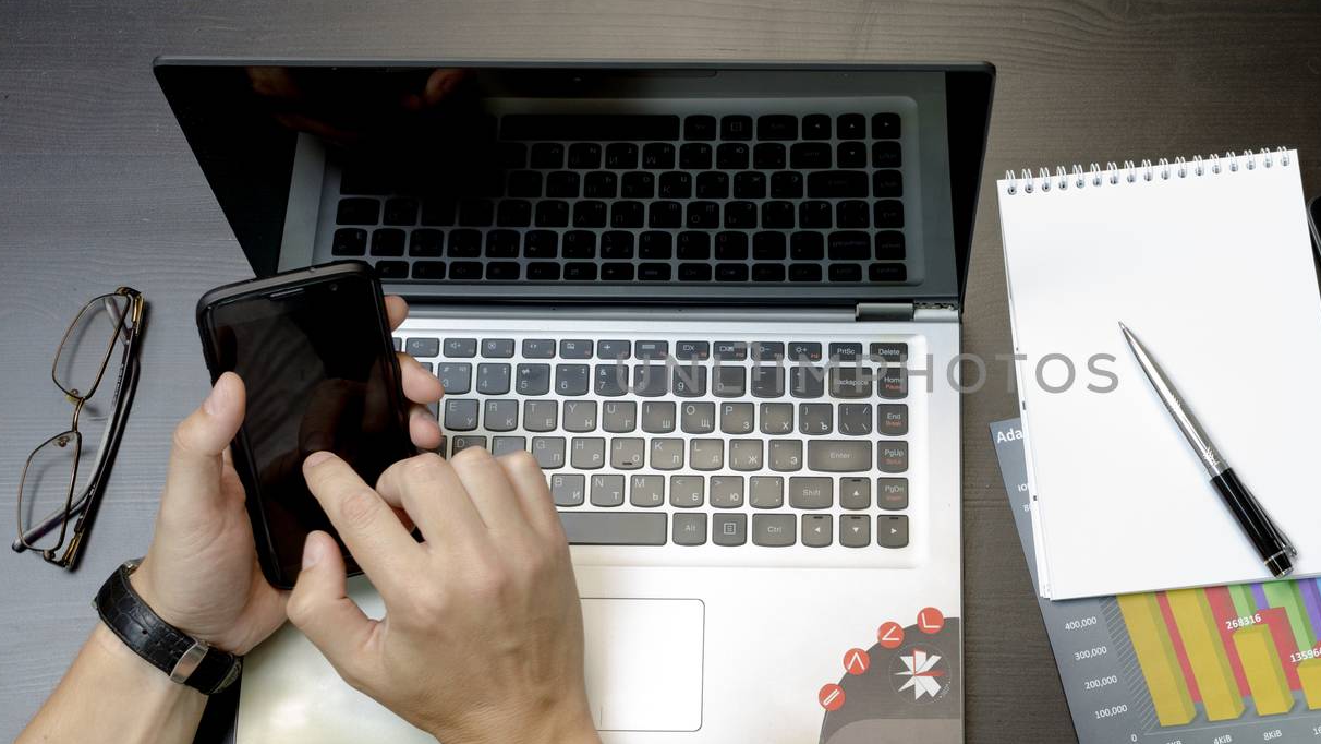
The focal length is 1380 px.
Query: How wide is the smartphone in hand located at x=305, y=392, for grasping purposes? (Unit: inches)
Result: roughly 3.1 inches
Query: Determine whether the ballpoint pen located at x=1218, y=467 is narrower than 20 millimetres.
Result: Yes.
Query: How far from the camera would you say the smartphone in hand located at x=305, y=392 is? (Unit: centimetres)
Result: It's about 57.0 centimetres away.
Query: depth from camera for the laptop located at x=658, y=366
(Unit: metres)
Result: Close to 0.634 metres.
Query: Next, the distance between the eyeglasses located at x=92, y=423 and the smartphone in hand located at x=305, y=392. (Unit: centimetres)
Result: They're about 15.5 centimetres apart.
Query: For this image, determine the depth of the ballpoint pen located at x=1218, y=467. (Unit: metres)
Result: The depth is 0.632 metres.
